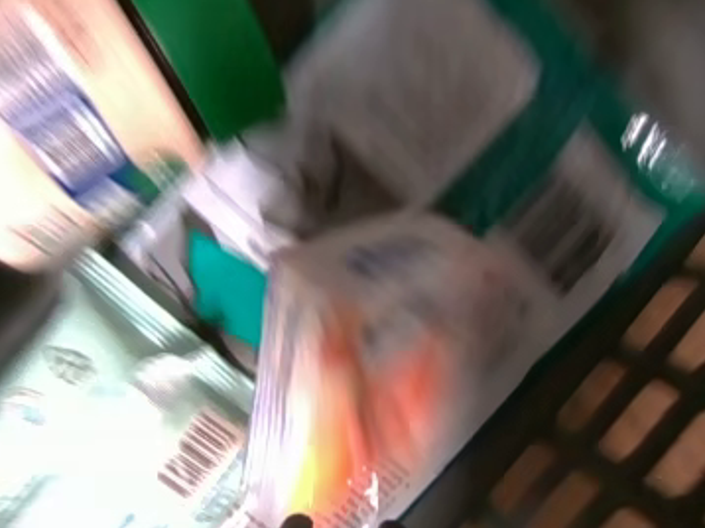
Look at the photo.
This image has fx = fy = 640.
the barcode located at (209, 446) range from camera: 0.192 m.
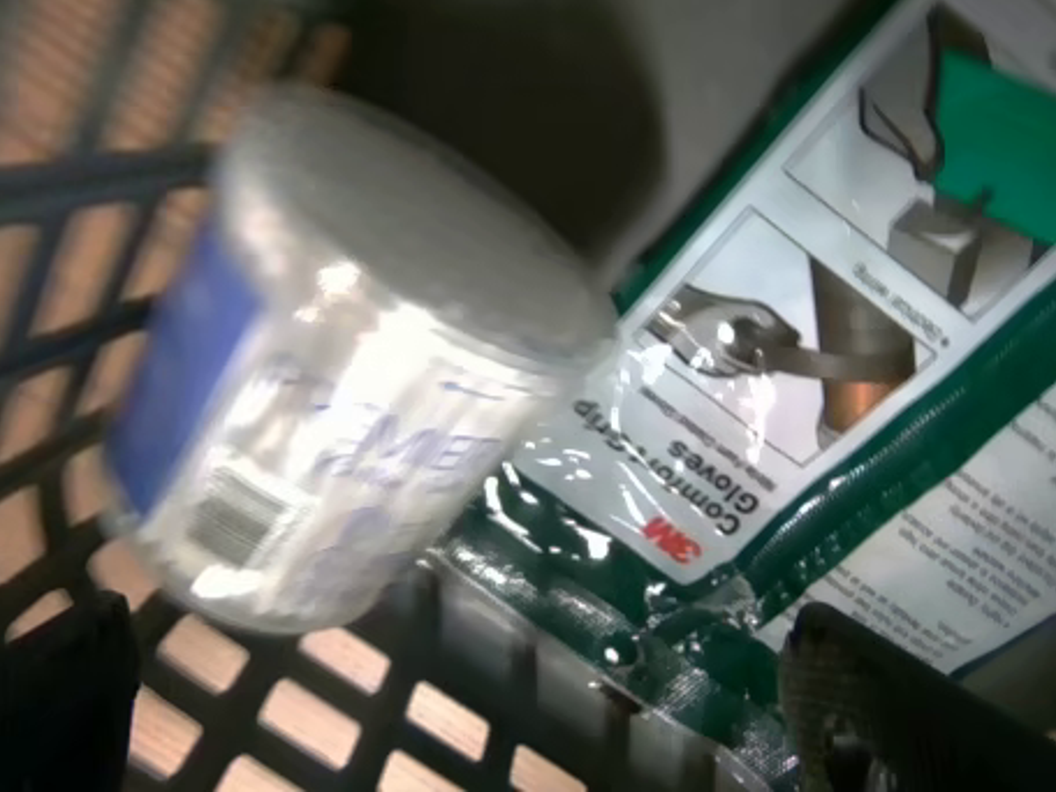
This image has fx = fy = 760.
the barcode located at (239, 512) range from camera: 0.133 m.
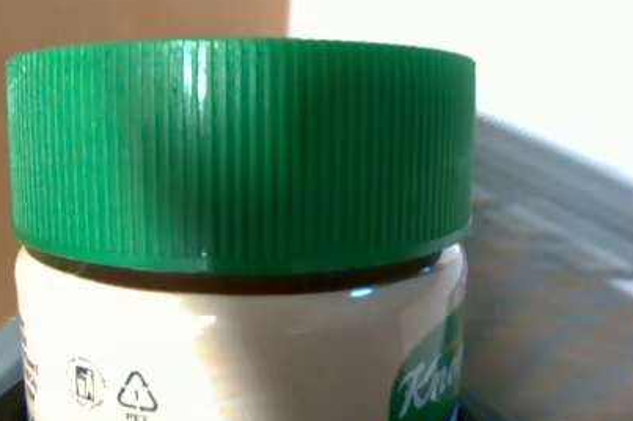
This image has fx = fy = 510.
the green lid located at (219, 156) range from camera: 0.057 m.
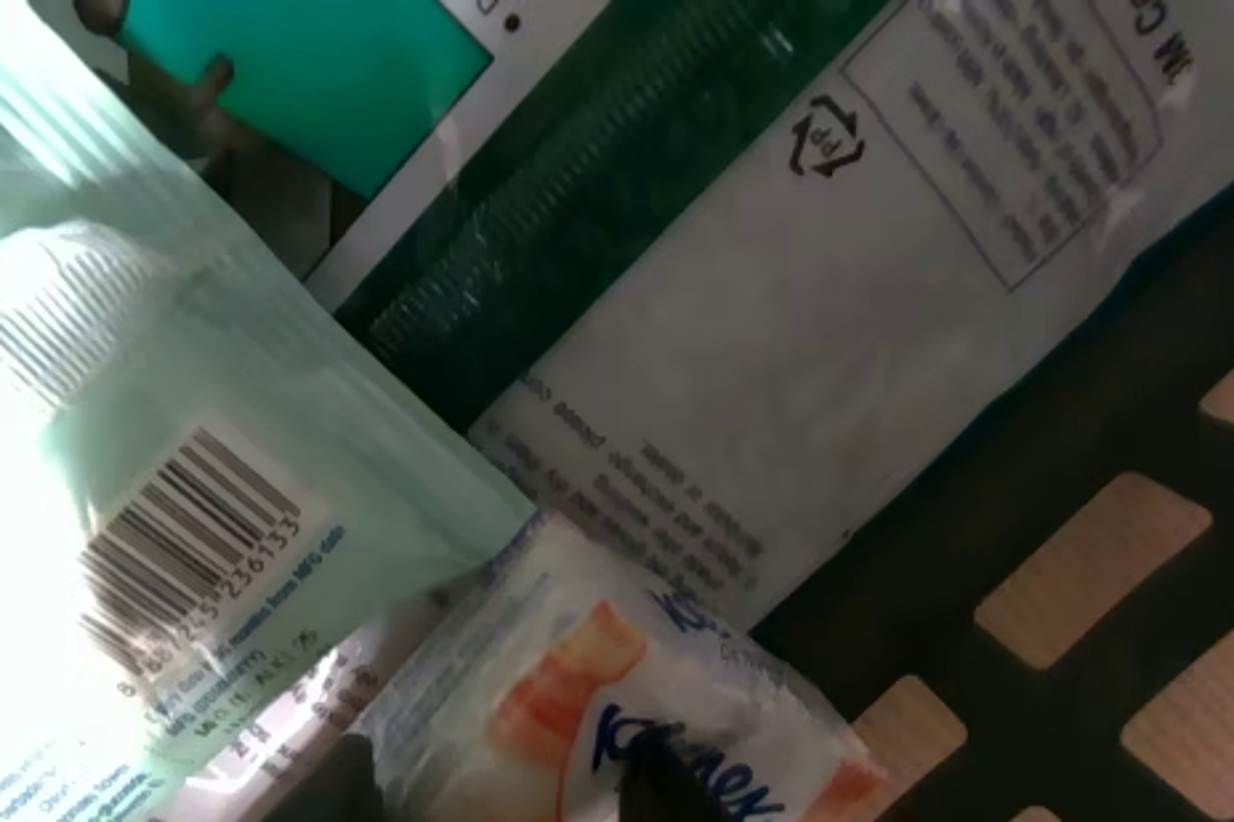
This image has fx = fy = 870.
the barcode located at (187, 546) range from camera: 0.083 m.
